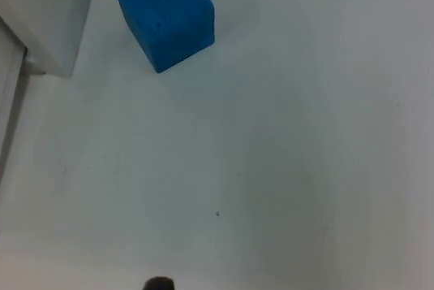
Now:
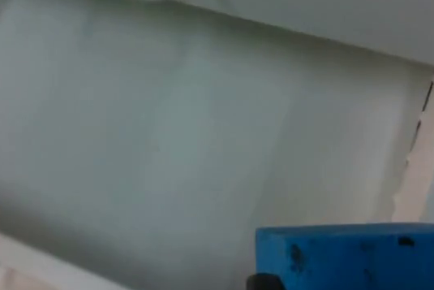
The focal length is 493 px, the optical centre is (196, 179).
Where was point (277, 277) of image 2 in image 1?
on the gripper
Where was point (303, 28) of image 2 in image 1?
out of view
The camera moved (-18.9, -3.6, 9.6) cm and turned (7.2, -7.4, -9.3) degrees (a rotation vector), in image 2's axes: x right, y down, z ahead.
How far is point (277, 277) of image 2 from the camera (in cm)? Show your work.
Match in image 1: it moves with the camera, so can't triangulate
Depth: about 11.7 cm
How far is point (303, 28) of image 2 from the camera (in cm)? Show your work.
Match in image 1: out of view, so can't triangulate
Depth: about 22.1 cm
